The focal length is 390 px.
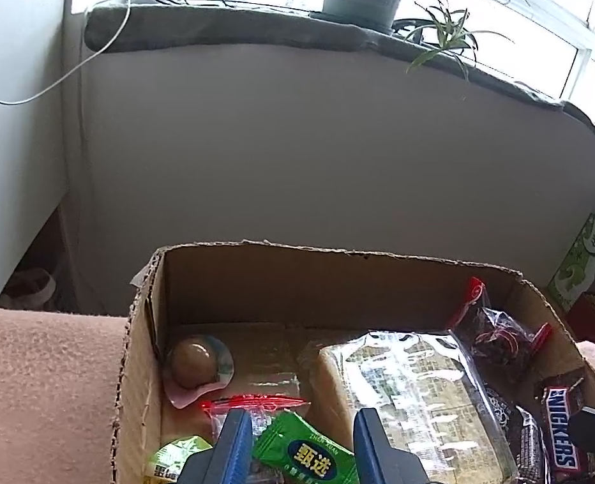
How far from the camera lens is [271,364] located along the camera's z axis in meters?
0.225

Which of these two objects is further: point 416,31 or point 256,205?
point 416,31

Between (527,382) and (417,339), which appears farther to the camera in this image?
(527,382)

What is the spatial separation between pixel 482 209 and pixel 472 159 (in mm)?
121

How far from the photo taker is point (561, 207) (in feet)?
2.464

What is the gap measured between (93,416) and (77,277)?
63.5 cm

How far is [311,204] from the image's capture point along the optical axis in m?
0.697

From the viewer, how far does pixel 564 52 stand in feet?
4.129

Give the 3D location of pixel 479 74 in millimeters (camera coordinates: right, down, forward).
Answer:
(302, -302, 582)

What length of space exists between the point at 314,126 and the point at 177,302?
0.461m

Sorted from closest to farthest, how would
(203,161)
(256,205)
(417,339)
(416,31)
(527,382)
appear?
(417,339), (527,382), (203,161), (256,205), (416,31)

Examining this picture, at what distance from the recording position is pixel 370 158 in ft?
2.153

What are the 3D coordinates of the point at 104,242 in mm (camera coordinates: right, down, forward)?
(-366, -13, 688)

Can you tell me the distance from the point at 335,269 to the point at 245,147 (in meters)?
0.439

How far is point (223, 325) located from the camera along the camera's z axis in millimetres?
241

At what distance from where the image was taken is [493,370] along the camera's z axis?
0.238 m

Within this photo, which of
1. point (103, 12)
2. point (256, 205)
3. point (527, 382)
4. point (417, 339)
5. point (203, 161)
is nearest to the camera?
point (417, 339)

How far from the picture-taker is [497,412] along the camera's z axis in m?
0.209

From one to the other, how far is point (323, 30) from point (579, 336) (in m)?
0.834

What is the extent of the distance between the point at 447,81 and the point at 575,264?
1.887ft

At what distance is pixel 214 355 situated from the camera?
20.7 cm

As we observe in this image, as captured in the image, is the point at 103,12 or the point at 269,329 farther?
the point at 103,12

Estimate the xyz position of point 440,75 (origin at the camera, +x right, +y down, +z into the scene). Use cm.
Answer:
(23.0, -28.6, 58.1)
